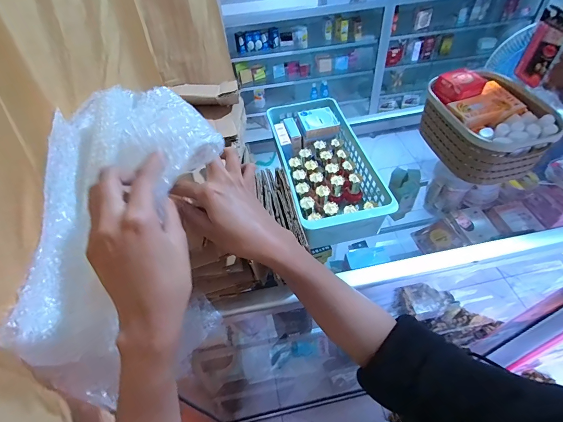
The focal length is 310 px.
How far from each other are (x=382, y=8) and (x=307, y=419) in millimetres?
1955

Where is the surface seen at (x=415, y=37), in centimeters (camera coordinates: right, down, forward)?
(79.2, -103.4, 181.1)

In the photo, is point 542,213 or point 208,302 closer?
point 208,302

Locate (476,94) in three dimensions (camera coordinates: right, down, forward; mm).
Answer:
(356, -214, 563)

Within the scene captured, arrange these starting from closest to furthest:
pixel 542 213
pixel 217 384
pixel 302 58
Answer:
pixel 542 213 → pixel 217 384 → pixel 302 58

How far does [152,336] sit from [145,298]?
30mm

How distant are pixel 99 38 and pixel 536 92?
76.7cm

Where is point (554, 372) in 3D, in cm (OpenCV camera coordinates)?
(106.9, 63.1, 125.4)

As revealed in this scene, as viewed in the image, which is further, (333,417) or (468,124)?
(333,417)

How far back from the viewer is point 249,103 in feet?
6.41

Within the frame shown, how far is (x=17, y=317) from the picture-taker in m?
0.35

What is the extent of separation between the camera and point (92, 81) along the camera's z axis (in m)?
0.55

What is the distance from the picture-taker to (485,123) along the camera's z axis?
52.0 cm

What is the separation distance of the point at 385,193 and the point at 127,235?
0.35 metres

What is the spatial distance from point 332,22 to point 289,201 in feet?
5.43

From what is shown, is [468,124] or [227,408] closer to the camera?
[468,124]

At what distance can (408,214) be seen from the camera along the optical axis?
78.0cm

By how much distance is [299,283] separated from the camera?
0.34 m

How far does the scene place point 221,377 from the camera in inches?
37.96

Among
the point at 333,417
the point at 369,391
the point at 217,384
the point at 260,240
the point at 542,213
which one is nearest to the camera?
the point at 260,240

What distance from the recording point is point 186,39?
2.477 ft

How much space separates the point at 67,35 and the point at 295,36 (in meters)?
1.48

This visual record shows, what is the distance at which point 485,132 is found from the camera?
0.49 m
